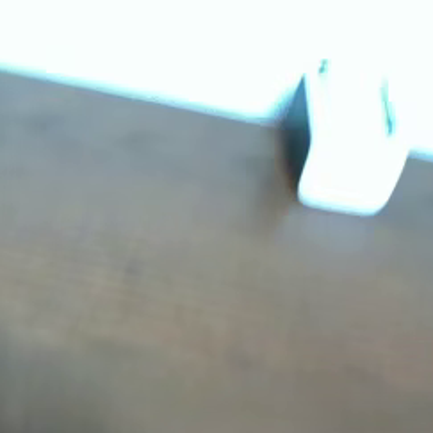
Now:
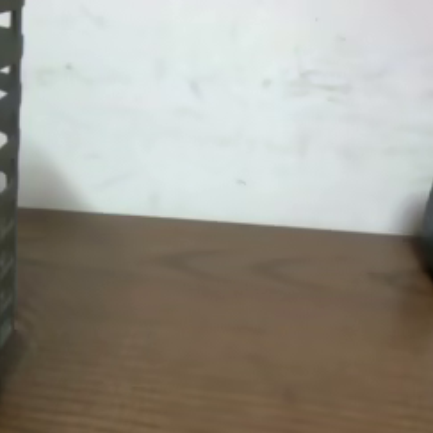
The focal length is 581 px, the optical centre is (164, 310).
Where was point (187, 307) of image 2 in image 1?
[46, 175]
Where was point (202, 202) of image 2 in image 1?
[76, 59]
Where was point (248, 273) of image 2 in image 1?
[113, 145]
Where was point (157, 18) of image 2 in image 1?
out of view
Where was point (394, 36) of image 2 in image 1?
out of view
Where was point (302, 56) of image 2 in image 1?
out of view
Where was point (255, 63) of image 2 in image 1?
out of view
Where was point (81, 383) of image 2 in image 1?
out of view
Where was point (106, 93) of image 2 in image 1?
out of view
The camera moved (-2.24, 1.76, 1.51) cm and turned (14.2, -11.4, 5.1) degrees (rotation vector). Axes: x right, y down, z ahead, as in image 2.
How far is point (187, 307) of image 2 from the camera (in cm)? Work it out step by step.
In image 1: (46, 175)
Lens distortion: small
Without the rotation = (46, 175) rotated by (-14.2, 11.4, -5.1) degrees = (160, 328)
Shift in x = 160 - 187 = -27 px
Pixels from centre = 160 - 164 = -4 px
Depth = (focal length * move right - pixels from centre * move ahead) / shift = (581 * (-2.24) - (-4) * 1.51) / (-27) = (-1301.44 - (-6.04)) / (-27) = -1295.4 / (-27) = 48.0 cm
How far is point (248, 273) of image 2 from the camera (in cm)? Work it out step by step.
In image 1: (113, 145)
Lens distortion: small
Without the rotation = (113, 145) rotated by (-14.2, 11.4, -5.1) degrees = (222, 293)
Shift in x = 222 - 248 = -26 px
Pixels from centre = 222 - 164 = 58 px
Depth = (focal length * move right - pixels from centre * move ahead) / shift = (581 * (-2.24) - 58 * 1.51) / (-26) = (-1301.44 - 87.58) / (-26) = -1389.02 / (-26) = 53.4 cm
